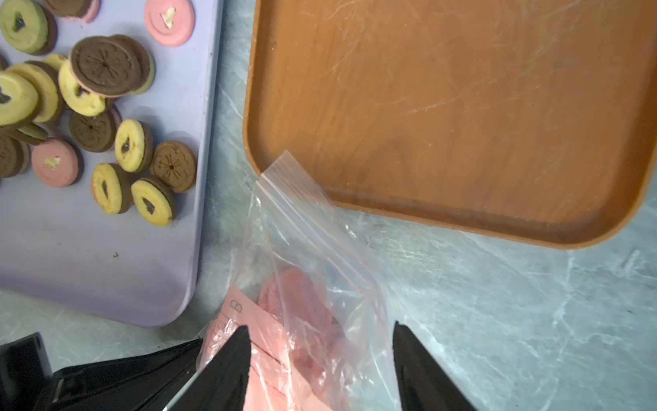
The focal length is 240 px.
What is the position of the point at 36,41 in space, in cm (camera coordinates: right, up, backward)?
(-18.5, 9.7, -14.7)

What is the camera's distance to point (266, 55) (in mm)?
147

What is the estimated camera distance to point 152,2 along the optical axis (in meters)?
0.145

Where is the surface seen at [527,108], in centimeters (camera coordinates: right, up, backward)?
(11.4, 5.2, -14.2)

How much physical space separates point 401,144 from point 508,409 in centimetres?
18.4

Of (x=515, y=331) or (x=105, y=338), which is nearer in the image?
(x=515, y=331)

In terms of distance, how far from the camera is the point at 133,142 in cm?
14.5

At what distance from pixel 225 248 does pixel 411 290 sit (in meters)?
0.131

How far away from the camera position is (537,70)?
0.139 meters

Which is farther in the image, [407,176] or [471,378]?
[471,378]

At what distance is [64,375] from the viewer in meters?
0.121

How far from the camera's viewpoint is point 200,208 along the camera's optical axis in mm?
160

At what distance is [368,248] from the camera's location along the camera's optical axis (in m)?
0.164

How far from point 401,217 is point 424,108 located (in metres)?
0.062

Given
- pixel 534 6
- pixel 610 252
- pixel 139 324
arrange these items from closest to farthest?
pixel 534 6 < pixel 610 252 < pixel 139 324

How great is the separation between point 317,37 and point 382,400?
0.231 meters

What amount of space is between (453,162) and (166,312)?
22.1 cm

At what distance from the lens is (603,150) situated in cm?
14.2

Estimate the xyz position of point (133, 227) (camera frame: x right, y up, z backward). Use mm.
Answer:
(-140, -14, -172)

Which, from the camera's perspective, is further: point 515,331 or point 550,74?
point 515,331

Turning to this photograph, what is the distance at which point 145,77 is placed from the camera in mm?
149

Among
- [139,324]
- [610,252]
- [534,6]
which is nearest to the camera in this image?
[534,6]

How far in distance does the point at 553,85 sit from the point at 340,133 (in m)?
0.122
